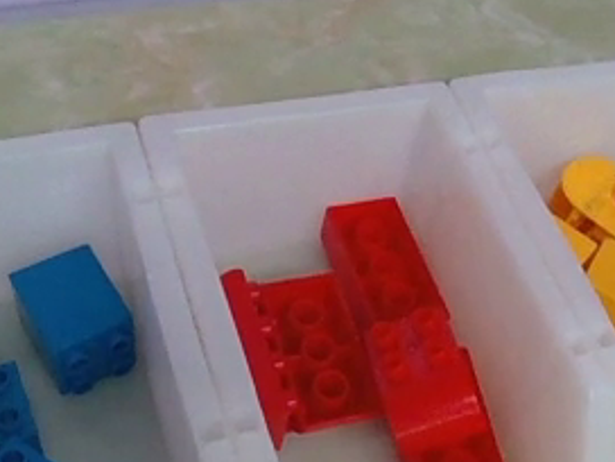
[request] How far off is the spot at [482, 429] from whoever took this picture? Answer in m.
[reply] Its depth is about 0.312 m.
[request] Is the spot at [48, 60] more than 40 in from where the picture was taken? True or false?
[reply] False.
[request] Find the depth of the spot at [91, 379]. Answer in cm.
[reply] The camera is 32.4 cm from the spot at [91, 379].
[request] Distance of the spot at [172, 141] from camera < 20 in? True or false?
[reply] True.
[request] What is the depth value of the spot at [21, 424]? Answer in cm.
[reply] Maybe 29.8 cm.
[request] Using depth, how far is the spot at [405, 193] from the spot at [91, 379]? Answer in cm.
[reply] That's roughly 14.9 cm.
